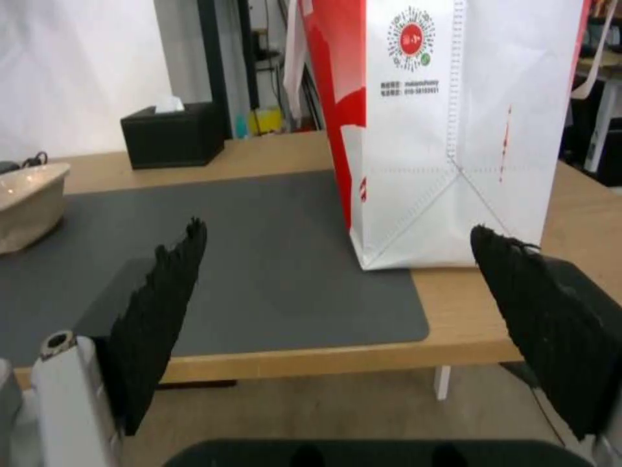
Which is nearer to the camera, would you say: pixel (x=104, y=149) or pixel (x=580, y=210)? Pixel (x=580, y=210).
Distance of pixel (x=268, y=297) from the lens? 39.2 cm.
Pixel (x=129, y=370) — depth? 7.5 cm.
